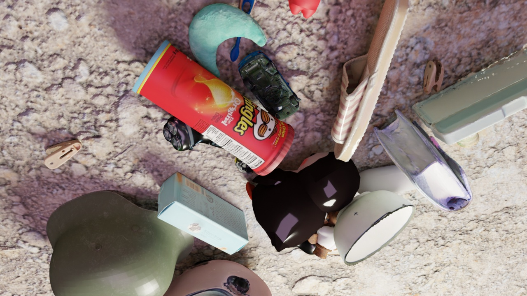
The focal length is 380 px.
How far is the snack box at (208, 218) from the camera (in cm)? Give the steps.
Opposite edges: (158, 194), (248, 240)
True span across the line of sight ~ 18.1 cm
Span in the image = sqrt((248 - 158)**2 + (240 - 194)**2) = 101 px
Distance from the camera = focal length * true span / span in the image = 380 * 18.1 / 101 = 68.1 cm
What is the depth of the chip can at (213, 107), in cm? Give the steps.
Opposite edges: (147, 62), (285, 155)
True span across the line of sight ~ 23.1 cm
Span in the image = sqrt((285 - 147)**2 + (155 - 62)**2) = 166 px
Distance from the camera = focal length * true span / span in the image = 380 * 23.1 / 166 = 52.9 cm
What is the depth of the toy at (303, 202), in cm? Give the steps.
Opposite edges: (255, 217), (360, 177)
True span across the line of sight ~ 19.1 cm
Span in the image = sqrt((360 - 255)**2 + (217 - 177)**2) = 112 px
Distance from the camera = focal length * true span / span in the image = 380 * 19.1 / 112 = 64.8 cm
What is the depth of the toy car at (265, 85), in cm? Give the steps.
Opposite edges: (246, 55), (290, 115)
True span across the line of sight ~ 11.0 cm
Span in the image = sqrt((290 - 246)**2 + (115 - 55)**2) = 74 px
Distance from the camera = focal length * true span / span in the image = 380 * 11.0 / 74 = 56.5 cm
